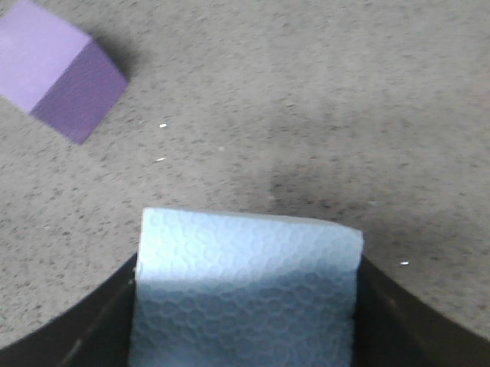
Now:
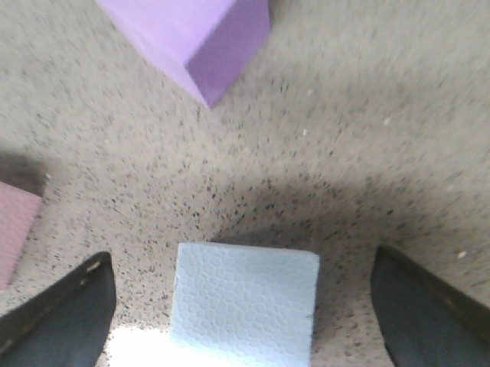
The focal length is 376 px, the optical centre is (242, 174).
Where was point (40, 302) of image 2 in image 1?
on the gripper
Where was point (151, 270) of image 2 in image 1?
[26, 284]
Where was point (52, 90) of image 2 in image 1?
out of view
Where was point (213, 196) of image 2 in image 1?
[81, 217]
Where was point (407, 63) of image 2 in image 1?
[234, 104]
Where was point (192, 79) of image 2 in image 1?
[47, 122]
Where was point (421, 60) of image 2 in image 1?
[244, 101]
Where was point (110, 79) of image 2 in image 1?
out of view
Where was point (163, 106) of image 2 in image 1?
[39, 145]
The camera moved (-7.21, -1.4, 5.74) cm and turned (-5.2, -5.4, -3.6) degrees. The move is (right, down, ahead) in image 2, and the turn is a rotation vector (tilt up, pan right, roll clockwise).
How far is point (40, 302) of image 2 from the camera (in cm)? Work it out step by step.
Same point in image 1: it moves with the camera, so can't triangulate
Depth ~ 8.5 cm
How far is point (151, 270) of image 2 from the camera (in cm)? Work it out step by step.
Same point in image 1: (26, 284)
Lens distortion: small
With the camera's turn undone = (26, 284) rotated by (5.2, 5.4, 3.6) degrees = (70, 232)
Shift in x = 70 - 151 = -81 px
Pixels from centre = 70 - 242 = -172 px
Depth = (focal length * move right - pixels from centre * move ahead) / shift = (376 * (-7.21) - (-172) * 5.74) / (-81) = (-2710.96 - (-987.28)) / (-81) = -1723.68 / (-81) = 21.3 cm
